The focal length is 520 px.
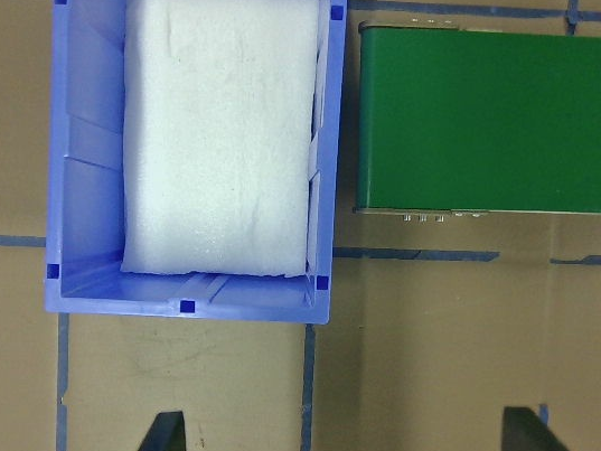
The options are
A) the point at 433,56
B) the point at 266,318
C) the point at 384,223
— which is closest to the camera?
the point at 266,318

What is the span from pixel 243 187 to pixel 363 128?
0.399 ft

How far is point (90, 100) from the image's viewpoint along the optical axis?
0.419 m

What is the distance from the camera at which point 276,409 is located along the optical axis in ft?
1.733

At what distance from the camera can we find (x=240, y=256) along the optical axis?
1.595 ft

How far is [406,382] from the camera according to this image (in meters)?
0.530

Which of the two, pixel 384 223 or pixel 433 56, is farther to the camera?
pixel 384 223

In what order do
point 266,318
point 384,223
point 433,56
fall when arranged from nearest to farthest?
point 266,318
point 433,56
point 384,223

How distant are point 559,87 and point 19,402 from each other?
1.954 ft

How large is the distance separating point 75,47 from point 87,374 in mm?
313

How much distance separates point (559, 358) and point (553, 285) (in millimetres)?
78

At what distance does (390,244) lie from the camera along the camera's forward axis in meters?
0.516

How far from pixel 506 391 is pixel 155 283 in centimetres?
37.0

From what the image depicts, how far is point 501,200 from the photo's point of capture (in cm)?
45.5

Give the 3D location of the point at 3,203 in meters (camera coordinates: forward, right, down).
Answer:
(0.517, -0.293, -0.022)

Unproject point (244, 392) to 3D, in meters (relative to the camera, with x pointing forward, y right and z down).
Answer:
(0.526, -0.057, 0.169)

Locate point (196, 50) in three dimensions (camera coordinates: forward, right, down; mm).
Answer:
(478, -95, -159)

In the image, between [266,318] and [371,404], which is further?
[371,404]

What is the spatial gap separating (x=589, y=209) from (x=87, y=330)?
484mm

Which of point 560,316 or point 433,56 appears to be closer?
point 433,56

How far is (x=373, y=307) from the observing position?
521mm

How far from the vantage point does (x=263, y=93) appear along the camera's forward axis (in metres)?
0.482

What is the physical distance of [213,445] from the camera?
0.529m
